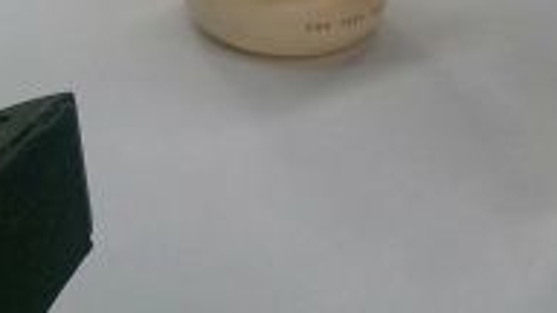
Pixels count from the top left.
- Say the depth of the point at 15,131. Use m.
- 0.080 m
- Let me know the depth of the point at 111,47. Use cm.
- 30.3 cm
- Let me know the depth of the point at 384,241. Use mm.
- 213 mm
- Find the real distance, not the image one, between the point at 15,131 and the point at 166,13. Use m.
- 0.263 m
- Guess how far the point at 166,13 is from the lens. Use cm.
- 33.2 cm
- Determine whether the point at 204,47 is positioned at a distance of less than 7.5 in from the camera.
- No
